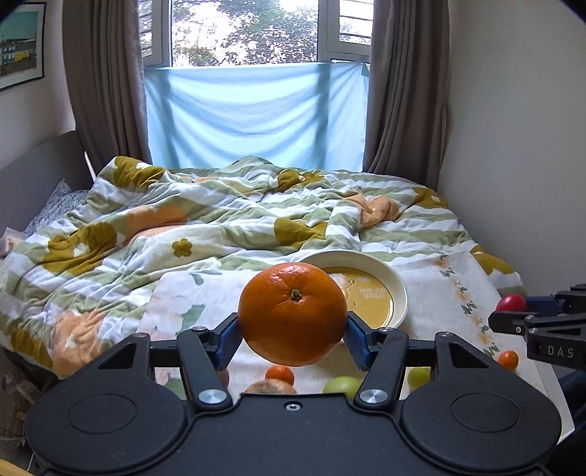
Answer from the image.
- Is the point at <364, 96> nearer than 80 cm to the camera or not?
(1) Yes
(2) No
- (2) No
- From where this photo was taken, how far away is the point at <254, 49>?
(1) 116.7 cm
(2) 236.5 cm
- (1) 116.7 cm
- Need depth of the point at <348, 93> from the camera.
(1) 380.1 cm
(2) 224.3 cm
(3) 132.3 cm
- (3) 132.3 cm
- Need depth of the point at <270, 148> from the camera.
(1) 149.6 cm
(2) 310.0 cm
- (1) 149.6 cm
- Which of the point at <82, 153> and the point at <163, 183> is at the greater distance from the camera?
(1) the point at <82, 153>
(2) the point at <163, 183>
- (1) the point at <82, 153>
- How much is the distance from the point at <196, 219> to the point at <82, 153>?
(1) 103.9 cm
(2) 219.1 cm
(3) 49.2 cm
(4) 23.3 cm
- (1) 103.9 cm
